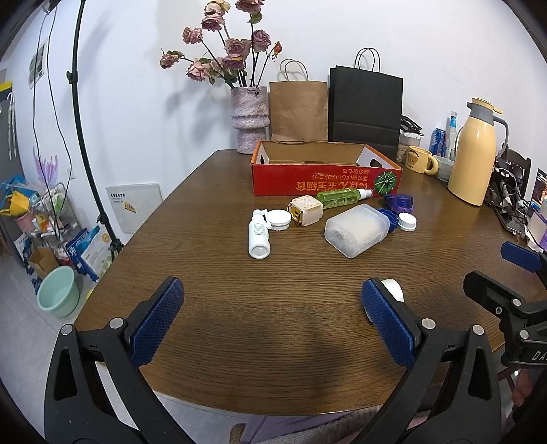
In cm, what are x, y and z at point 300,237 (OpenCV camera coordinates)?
(4.3, 3.2, 31.6)

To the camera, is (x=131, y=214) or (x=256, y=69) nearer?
(x=256, y=69)

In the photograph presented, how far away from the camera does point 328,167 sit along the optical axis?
1.279ft

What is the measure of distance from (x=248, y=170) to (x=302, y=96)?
1.110 ft

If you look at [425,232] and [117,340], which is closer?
[117,340]

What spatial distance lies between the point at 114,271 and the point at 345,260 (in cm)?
34.2

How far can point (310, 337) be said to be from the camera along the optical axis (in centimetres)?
18.0

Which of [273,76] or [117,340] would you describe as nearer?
[117,340]

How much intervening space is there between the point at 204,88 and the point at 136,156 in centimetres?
48.1

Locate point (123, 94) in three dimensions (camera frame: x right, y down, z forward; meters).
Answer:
(-0.697, -0.573, 0.676)

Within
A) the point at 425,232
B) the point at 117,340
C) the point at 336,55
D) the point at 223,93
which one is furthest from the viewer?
the point at 223,93

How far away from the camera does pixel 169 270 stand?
25.6cm

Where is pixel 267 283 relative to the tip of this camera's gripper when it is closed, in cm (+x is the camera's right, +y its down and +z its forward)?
(-0.5, 4.6, 11.2)

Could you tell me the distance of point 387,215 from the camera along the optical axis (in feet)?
1.073

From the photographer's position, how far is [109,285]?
222 mm

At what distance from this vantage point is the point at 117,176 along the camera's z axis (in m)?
0.908

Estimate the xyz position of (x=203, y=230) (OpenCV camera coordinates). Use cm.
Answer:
(-11.4, 2.2, 33.6)

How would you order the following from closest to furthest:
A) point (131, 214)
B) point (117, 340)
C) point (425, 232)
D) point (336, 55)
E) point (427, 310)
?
point (117, 340), point (427, 310), point (425, 232), point (336, 55), point (131, 214)

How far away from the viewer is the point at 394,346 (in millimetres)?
63

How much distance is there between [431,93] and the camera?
580 millimetres

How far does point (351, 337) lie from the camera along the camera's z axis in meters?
0.175

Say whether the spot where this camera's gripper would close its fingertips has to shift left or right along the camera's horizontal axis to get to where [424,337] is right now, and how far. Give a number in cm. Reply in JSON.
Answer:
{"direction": "right", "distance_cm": 5.6}

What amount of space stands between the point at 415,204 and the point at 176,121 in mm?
891

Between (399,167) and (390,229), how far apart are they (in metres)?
0.180

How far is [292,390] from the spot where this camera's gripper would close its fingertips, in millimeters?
116

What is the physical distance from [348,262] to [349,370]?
0.488 feet

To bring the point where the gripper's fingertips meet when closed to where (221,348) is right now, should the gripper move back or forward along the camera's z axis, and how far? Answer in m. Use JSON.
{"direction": "forward", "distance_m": 0.040}
